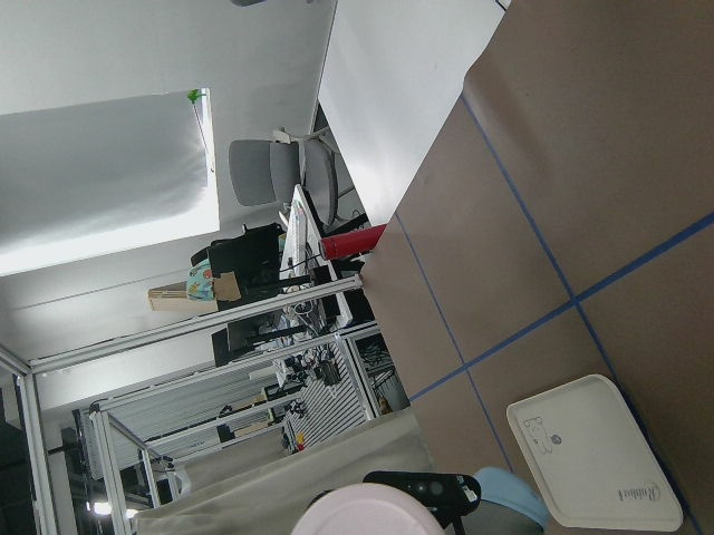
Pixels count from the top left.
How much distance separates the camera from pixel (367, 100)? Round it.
147 cm
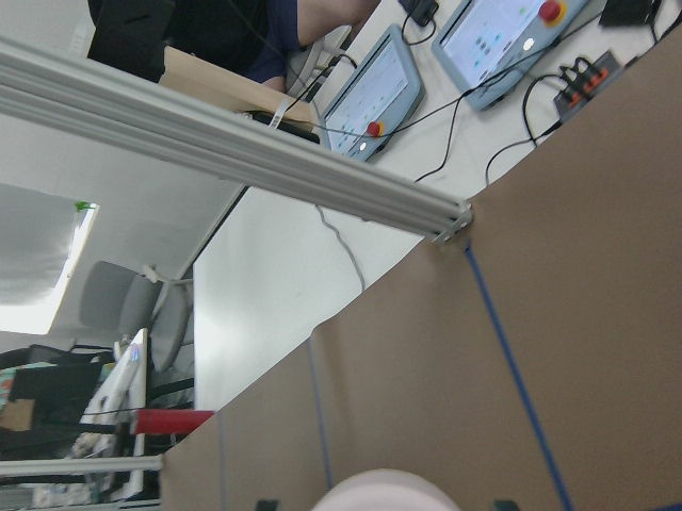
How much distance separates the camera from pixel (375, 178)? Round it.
54 cm
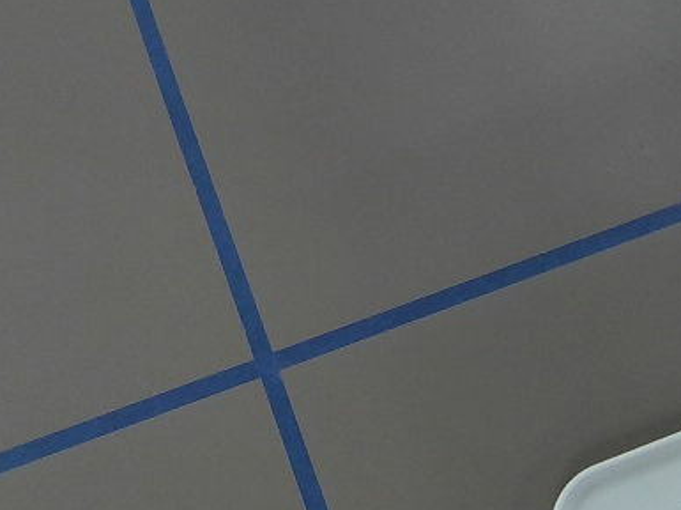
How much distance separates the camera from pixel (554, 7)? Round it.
47 cm
